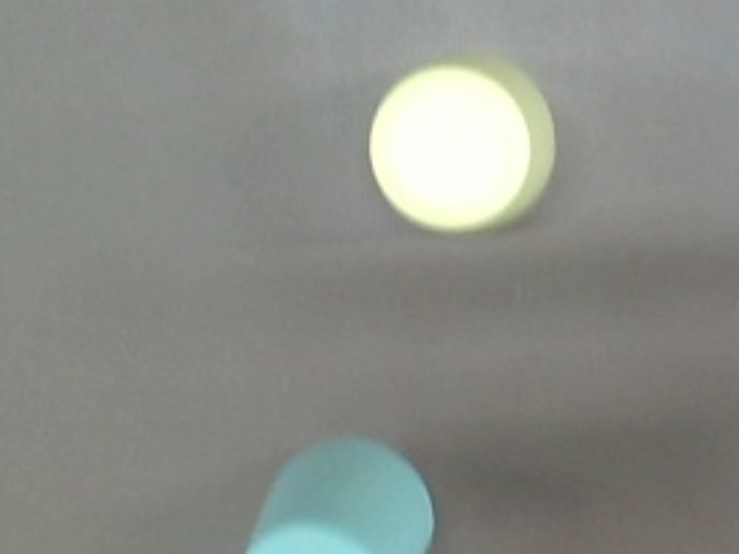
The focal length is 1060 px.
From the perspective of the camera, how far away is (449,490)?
0.47 metres

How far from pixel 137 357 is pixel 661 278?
23.5 cm

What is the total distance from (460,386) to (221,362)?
107 mm

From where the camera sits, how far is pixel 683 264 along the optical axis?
44.1 centimetres

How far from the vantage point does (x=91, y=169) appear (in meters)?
0.48

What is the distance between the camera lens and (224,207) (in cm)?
47.2

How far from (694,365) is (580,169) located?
0.10 m

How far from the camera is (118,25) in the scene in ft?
1.53

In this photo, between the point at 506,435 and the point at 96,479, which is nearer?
the point at 506,435

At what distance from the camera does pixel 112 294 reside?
1.598 feet

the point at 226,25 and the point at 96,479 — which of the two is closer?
the point at 226,25

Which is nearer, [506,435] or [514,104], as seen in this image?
[514,104]

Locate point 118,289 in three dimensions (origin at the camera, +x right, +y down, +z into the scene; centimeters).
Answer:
(-10.8, 0.6, 48.6)

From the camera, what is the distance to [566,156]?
1.453 feet

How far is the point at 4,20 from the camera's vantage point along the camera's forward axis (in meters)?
0.47

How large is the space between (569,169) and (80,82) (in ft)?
0.69

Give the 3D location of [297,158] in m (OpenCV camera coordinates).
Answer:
(-0.029, -0.050, 0.463)
